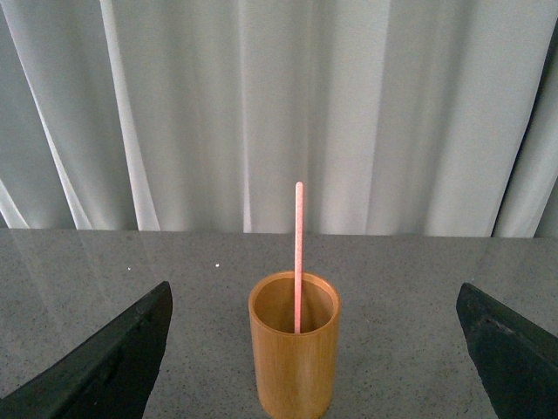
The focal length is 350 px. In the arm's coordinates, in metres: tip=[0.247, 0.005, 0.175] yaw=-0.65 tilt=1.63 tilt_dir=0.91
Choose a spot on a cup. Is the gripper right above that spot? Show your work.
Cup: at (295, 364)
Going straight down, the gripper lands: below the image
Gap right in the image ≈ 0.001 m
Gap up in the image ≈ 0.128 m
Image right, in the arm's axes = (cos(yaw), sin(yaw)) = (cos(-0.65), sin(-0.65)) = (0.796, -0.605)
Image up, in the arm's axes = (-sin(yaw), cos(yaw)) = (0.605, 0.796)
Move = gap right * image right + gap up * image up = 0.001 * (0.796, -0.605) + 0.128 * (0.605, 0.796) = (0.078, 0.101) m
New position = tip + move = (0.247, 0.005) + (0.078, 0.101) = (0.325, 0.106) m
Length of the move = sqrt(0.078^2 + 0.101^2) = 0.128 m
Lined up (within 0.02 m)? 0.128 >= 0.02, so no
